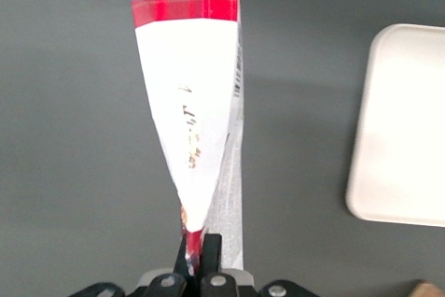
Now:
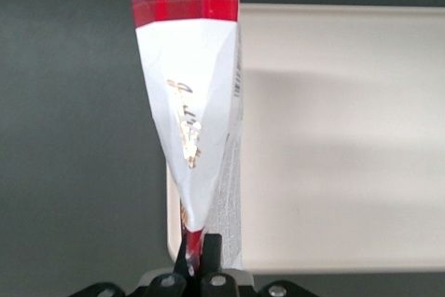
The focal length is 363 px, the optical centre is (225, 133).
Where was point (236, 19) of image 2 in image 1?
moved
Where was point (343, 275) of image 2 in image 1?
out of view
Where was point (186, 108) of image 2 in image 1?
moved
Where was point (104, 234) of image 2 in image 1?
[305, 186]
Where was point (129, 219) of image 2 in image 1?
[325, 177]
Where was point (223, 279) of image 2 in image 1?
on the gripper
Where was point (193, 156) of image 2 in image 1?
moved
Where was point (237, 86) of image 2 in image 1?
moved
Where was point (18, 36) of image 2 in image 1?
[267, 37]
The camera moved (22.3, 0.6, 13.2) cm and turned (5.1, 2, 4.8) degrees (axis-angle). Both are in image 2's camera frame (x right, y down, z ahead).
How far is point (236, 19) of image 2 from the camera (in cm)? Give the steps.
In image 1: it moved, so can't triangulate
Depth by eye ≈ 12.5 cm
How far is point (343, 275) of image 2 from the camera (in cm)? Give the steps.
In image 1: out of view, so can't triangulate
Depth by eye ≈ 37.8 cm
